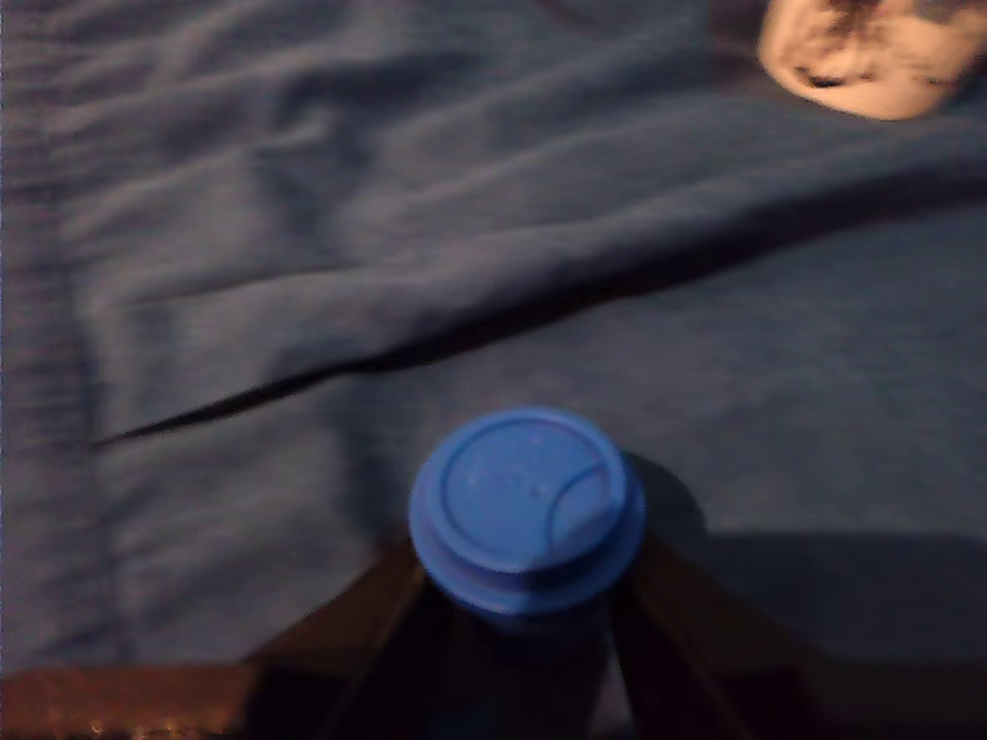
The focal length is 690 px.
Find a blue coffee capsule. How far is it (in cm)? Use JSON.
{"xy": [528, 500], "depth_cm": 9.9}
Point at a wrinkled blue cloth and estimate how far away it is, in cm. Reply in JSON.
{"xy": [387, 262], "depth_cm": 16.7}
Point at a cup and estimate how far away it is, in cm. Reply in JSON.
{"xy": [864, 59], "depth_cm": 23.4}
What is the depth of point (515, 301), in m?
0.16
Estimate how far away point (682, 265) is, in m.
0.18
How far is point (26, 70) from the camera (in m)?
0.20
